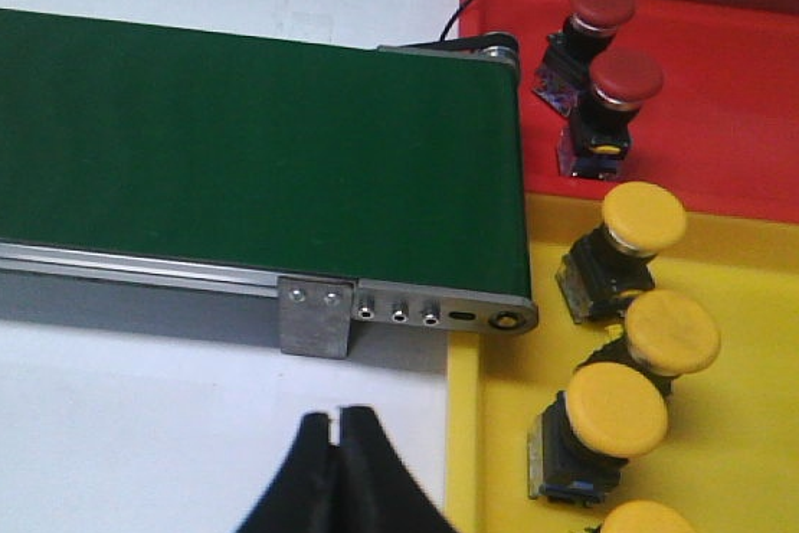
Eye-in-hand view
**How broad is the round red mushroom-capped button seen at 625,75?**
3.7 centimetres.

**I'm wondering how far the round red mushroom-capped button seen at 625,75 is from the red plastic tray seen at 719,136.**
13.1 centimetres.

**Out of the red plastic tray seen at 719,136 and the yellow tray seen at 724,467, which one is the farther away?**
The red plastic tray.

